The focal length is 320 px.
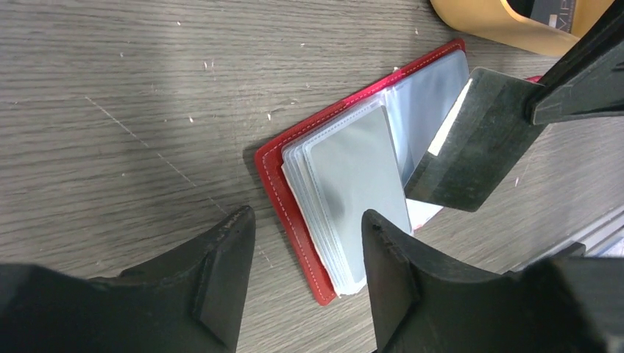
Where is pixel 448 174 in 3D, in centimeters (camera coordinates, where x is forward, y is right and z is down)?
(18.0, 7.8, -0.2)

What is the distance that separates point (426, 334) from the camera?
0.223ft

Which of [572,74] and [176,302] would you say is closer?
[176,302]

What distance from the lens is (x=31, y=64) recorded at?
10.0cm

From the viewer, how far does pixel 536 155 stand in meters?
0.296

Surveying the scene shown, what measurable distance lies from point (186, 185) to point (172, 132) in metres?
0.023

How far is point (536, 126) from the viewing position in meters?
0.160

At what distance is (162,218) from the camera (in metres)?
0.131

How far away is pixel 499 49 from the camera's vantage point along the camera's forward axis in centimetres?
22.8

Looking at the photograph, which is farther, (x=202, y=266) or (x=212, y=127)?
(x=212, y=127)

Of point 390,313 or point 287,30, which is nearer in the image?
point 390,313

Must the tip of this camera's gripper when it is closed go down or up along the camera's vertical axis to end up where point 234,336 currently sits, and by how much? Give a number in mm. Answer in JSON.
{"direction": "down", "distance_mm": 39}

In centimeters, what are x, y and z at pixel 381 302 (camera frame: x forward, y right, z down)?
(10.8, 2.4, 4.2)

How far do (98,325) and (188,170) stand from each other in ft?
0.299

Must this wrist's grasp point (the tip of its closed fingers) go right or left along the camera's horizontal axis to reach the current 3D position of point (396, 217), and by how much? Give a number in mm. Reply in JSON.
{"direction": "right", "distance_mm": 52}

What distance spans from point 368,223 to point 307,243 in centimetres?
4.3

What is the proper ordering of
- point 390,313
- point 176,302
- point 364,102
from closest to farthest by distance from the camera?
point 176,302 < point 390,313 < point 364,102

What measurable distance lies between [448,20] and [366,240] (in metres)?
0.135

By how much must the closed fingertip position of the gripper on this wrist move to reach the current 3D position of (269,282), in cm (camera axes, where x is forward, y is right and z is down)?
(1.7, -2.0, 3.6)

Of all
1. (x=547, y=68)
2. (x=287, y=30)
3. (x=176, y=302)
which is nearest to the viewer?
(x=176, y=302)

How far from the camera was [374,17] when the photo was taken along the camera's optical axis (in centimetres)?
16.4

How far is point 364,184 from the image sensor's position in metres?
0.166

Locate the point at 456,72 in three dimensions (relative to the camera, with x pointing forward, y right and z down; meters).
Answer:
(0.197, 0.090, -0.066)

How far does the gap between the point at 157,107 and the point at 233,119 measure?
1.19 inches

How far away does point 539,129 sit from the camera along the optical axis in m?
0.162

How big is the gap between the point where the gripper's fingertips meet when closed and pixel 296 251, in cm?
2.6

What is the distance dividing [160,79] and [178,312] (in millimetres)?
89
